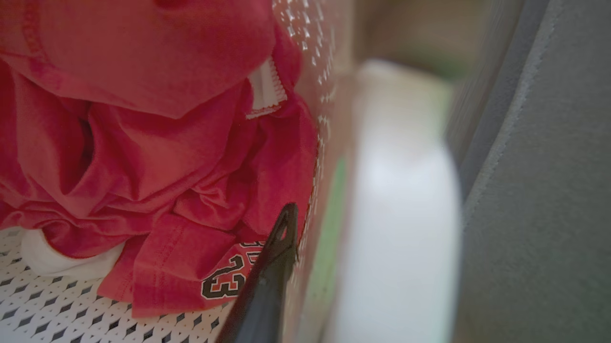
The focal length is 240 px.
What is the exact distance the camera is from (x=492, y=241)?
0.153m
